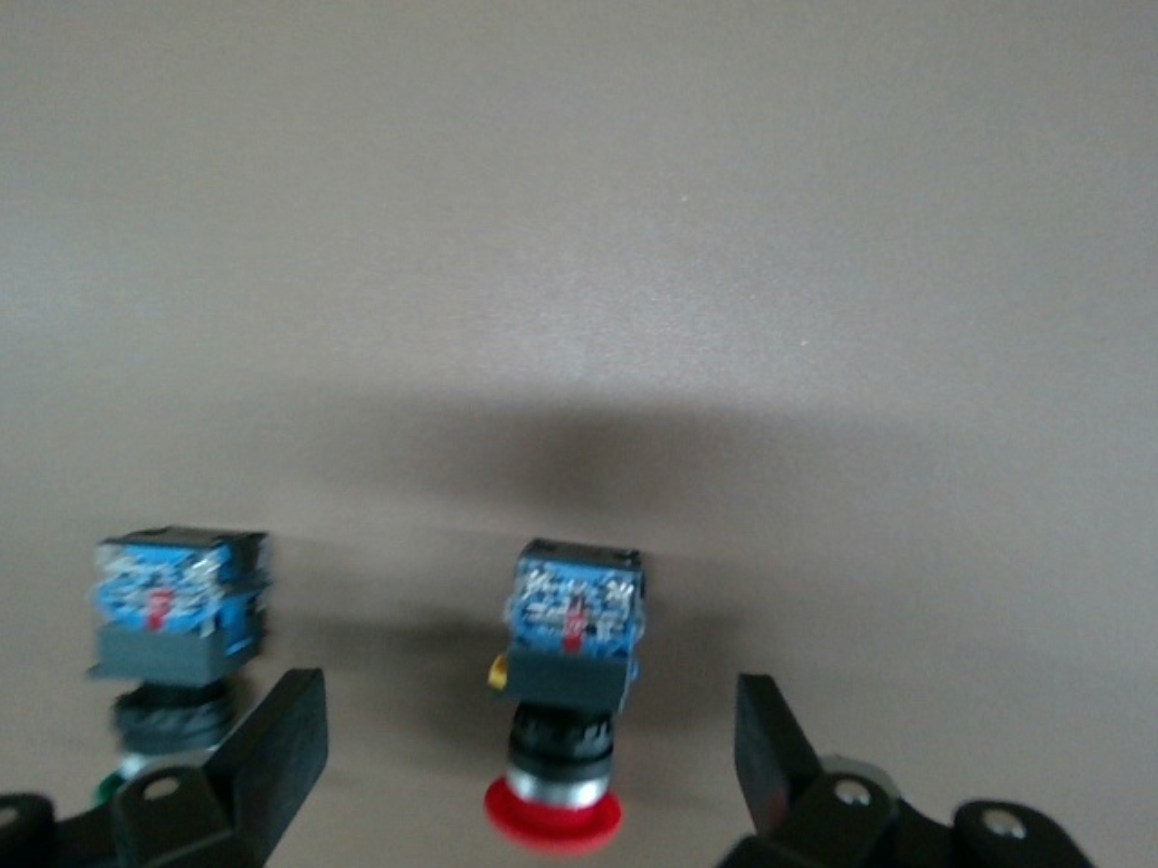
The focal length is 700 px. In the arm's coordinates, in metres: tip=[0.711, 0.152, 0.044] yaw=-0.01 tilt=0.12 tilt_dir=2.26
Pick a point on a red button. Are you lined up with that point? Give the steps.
Red button: pixel (569, 680)
Spot straight below the gripper: (548, 660)
Gap right in the picture ≈ 0.005 m
Gap up in the picture ≈ -0.006 m
Picture right, in the arm's axes = (cos(yaw), sin(yaw)) = (cos(-0.01), sin(-0.01)) = (1.000, -0.010)
Picture up, in the arm's axes = (-sin(yaw), cos(yaw)) = (0.010, 1.000)
Move = gap right · picture right + gap up · picture up = 0.005 · (1.000, -0.010) + (-0.006) · (0.010, 1.000) = (0.005, -0.006) m
New position = tip + move = (0.711, 0.152) + (0.005, -0.006) = (0.716, 0.146) m
Length of the move = √(0.005² + (-0.006)²) = 0.008 m
Lined up (within 0.02 m)? 0.008 < 0.02, so yes
